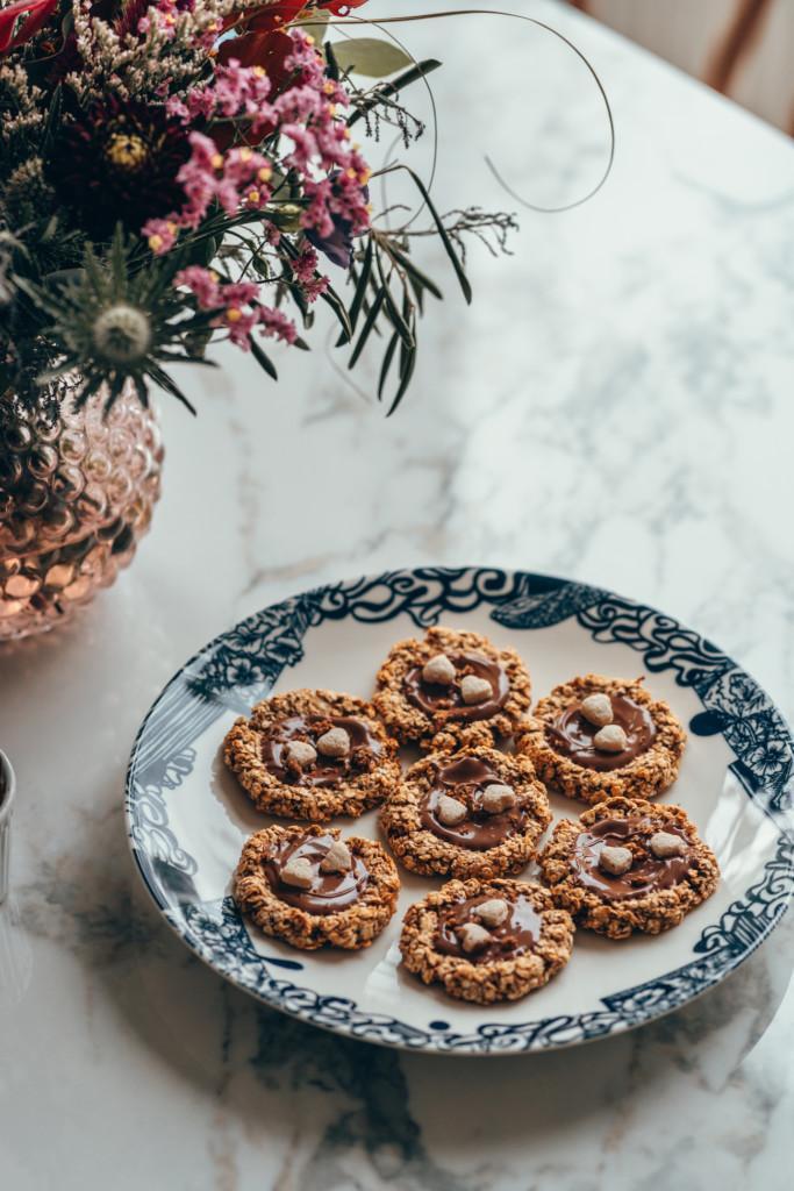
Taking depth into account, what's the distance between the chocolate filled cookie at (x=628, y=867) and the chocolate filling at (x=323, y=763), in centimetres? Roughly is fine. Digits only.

14

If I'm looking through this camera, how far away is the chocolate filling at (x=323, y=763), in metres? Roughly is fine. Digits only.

0.95

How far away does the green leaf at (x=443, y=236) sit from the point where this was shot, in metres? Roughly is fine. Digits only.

0.84

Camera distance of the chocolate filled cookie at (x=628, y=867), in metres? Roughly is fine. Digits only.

0.90

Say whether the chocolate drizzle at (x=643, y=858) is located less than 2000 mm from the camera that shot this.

Yes

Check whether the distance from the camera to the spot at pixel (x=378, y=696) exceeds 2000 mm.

No

